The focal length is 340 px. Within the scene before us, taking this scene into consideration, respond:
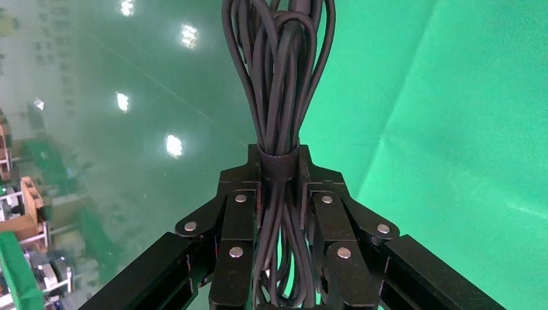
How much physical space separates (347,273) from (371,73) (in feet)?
0.914

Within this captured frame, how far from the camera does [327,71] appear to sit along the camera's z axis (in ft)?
1.183

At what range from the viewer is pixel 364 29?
326 mm

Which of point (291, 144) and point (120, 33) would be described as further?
point (120, 33)

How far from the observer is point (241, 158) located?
0.475 meters

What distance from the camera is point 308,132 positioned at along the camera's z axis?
0.394m

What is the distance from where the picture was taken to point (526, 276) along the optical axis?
0.966ft

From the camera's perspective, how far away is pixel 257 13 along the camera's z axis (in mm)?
131

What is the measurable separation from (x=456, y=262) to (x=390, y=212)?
0.073 m

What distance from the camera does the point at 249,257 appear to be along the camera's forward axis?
94mm

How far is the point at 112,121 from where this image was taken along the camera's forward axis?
0.723m

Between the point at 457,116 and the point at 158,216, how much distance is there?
1.939ft

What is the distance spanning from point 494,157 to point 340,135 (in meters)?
0.140

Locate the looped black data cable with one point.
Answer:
(278,76)

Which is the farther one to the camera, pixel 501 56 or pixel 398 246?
pixel 501 56

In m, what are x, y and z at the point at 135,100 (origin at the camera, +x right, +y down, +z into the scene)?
(-0.263, -0.105, 0.628)

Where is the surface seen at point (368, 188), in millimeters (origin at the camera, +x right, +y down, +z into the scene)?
(100, 35, 364)

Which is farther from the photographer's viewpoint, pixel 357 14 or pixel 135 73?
pixel 135 73
